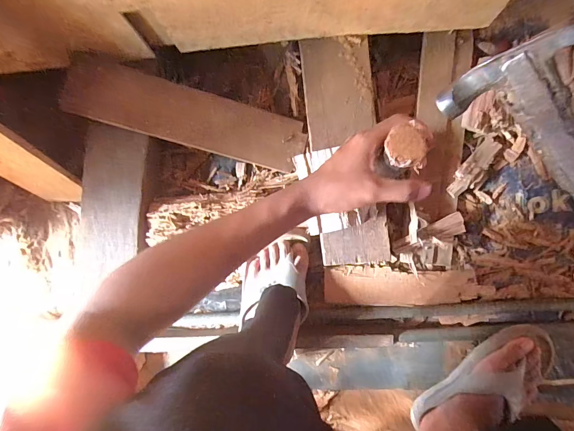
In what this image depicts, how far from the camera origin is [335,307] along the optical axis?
1.974 ft

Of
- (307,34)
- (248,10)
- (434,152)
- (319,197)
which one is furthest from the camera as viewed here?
(434,152)

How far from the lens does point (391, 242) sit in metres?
0.59

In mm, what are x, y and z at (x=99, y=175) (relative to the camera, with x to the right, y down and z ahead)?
(-328, -70, 581)

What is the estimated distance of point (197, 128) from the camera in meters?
0.59

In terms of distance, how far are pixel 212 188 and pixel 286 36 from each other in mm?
296

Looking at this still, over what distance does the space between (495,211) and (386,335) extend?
11.93 inches

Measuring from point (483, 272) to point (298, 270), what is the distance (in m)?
0.34

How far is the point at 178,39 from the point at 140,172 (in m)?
0.23

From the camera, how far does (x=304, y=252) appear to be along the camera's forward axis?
1.972 ft

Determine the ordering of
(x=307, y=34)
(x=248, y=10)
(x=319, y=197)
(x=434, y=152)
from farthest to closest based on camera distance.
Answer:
(x=434, y=152) > (x=307, y=34) > (x=248, y=10) > (x=319, y=197)

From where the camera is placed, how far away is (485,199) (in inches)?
23.97

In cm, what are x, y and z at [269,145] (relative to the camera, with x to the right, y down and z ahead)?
(-3.2, -12.9, 60.8)

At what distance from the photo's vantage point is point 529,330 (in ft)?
1.81

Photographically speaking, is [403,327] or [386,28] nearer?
[386,28]

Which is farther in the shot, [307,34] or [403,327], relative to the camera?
[403,327]

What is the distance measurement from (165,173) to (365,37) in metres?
0.42

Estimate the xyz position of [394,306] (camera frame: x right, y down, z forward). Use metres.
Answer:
(0.196, 0.167, 0.606)

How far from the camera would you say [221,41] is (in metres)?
0.55

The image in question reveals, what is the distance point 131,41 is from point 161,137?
0.506 ft

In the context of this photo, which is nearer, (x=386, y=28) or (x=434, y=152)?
(x=386, y=28)

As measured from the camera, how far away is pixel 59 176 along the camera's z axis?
59.1 cm

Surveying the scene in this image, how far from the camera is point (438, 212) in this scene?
1.919 ft
